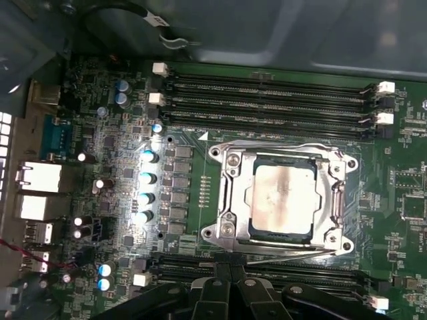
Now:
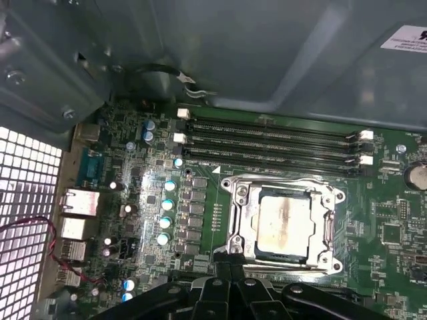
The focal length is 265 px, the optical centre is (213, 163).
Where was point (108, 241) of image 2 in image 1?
[78, 221]
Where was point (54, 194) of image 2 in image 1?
[5, 168]
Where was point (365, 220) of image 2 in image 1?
[382, 191]
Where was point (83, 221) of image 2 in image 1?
[45, 198]
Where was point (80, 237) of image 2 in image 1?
[41, 218]
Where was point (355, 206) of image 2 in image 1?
[370, 175]
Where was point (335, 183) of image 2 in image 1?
[346, 149]
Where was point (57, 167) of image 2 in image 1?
[7, 135]
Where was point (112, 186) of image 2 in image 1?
[80, 158]
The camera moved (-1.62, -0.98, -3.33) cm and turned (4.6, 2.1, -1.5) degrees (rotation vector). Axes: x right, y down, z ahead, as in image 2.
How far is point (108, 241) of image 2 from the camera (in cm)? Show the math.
Match in image 1: (78, 221)
Lens distortion: small
With the camera's turn undone = (78, 221) rotated by (-4.6, -2.1, 1.5) degrees = (61, 241)
Parallax in x = 61 − 108 = -47 px
Pixels from centre = 61 − 213 = -152 px
Depth = (focal length × move right − pixels from centre × move ahead) ÷ parallax = (265 × (-1.62) − (-152) × (-3.33)) ÷ (-47) = (-429.3 − 506.16) ÷ (-47) = -935.46 ÷ (-47) = 19.9 cm
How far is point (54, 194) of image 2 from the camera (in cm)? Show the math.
Match in image 1: (5, 168)
Lens distortion: small
With the camera's turn undone = (5, 168) rotated by (-4.6, -2.1, 1.5) degrees = (-12, 184)
Parallax in x = -12 − 54 = -66 px
Pixels from centre = -12 − 213 = -225 px
Depth = (focal length × move right − pixels from centre × move ahead) ÷ parallax = (265 × (-1.62) − (-225) × (-3.33)) ÷ (-66) = (-429.3 − 749.25) ÷ (-66) = -1178.55 ÷ (-66) = 17.9 cm
